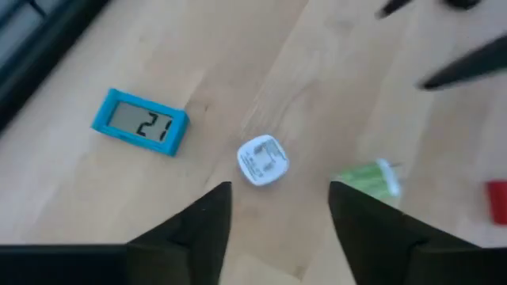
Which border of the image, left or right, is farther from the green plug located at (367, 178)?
left
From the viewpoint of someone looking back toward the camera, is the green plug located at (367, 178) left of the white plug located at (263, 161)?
yes
